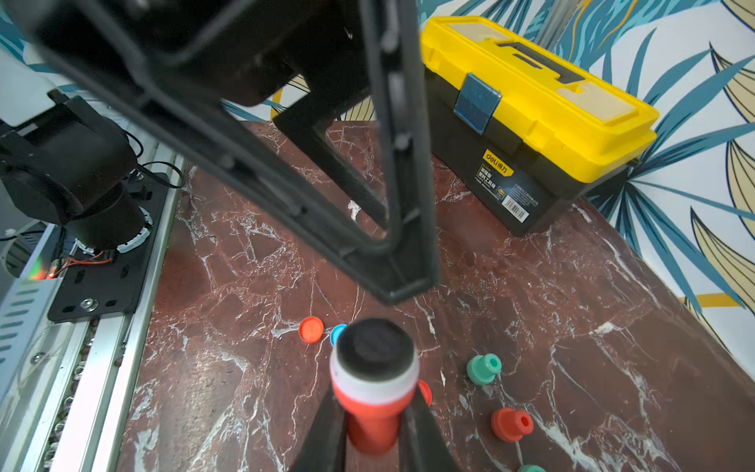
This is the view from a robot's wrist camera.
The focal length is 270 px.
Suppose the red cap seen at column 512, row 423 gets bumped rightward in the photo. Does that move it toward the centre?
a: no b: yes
a
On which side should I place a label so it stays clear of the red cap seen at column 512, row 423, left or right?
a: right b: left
b
